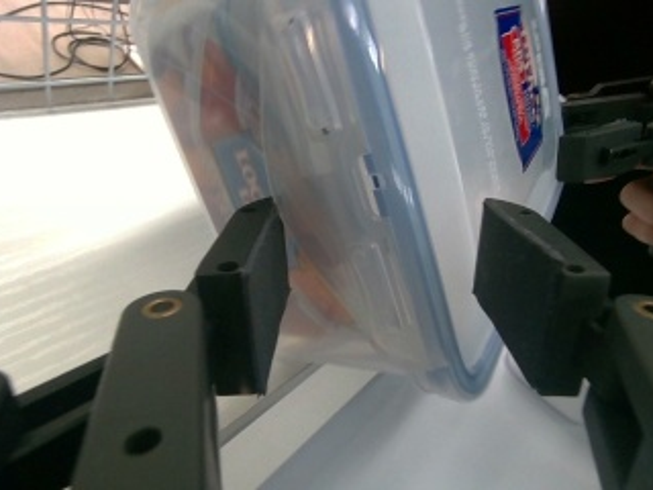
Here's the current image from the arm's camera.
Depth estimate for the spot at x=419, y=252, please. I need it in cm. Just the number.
9.9
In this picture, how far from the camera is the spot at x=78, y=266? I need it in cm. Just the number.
35.7
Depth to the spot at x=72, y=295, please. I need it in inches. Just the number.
13.3
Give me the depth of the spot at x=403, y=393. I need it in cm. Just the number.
39.8
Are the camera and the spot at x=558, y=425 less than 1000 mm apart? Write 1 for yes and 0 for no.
1
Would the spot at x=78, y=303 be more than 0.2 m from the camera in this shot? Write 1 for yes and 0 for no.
1
